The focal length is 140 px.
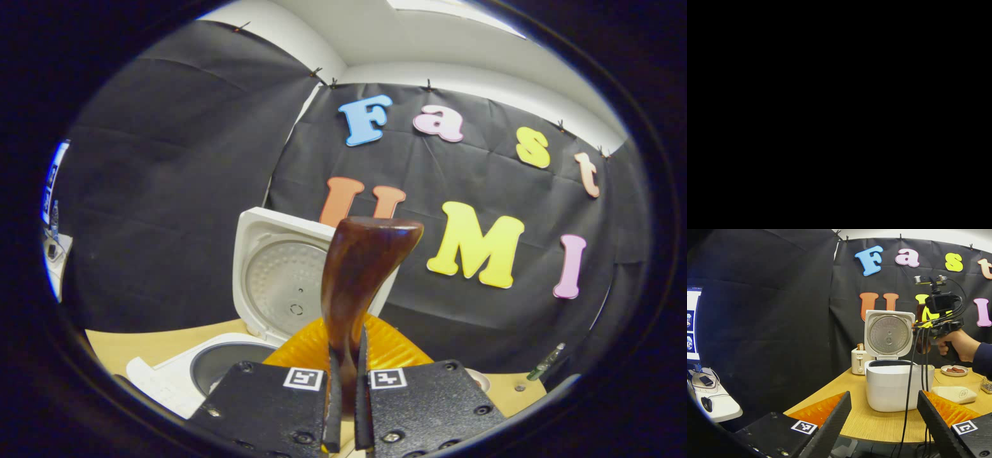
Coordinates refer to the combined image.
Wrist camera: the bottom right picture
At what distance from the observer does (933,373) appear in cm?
35.1

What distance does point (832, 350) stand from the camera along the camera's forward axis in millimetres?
1204

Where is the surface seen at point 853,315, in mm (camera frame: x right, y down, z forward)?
(111, -252, 1121)

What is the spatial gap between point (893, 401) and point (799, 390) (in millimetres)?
763

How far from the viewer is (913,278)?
0.945 meters

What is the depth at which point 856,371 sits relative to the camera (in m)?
0.837

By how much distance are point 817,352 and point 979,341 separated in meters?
1.350

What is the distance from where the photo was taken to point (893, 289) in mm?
1019

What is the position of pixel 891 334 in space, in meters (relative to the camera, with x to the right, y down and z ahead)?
(0.227, -0.045, 0.588)

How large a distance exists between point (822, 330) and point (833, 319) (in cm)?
14.5

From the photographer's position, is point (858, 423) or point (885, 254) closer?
point (858, 423)

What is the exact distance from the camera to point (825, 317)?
3.678 ft

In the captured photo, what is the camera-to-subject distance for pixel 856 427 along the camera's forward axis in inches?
13.78

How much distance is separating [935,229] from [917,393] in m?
1.896

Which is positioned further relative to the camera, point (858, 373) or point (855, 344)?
point (855, 344)

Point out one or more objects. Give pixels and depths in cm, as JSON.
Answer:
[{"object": "counter", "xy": [873, 424], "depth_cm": 35.2}]

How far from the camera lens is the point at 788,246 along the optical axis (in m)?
0.686

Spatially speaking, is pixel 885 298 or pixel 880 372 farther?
pixel 885 298
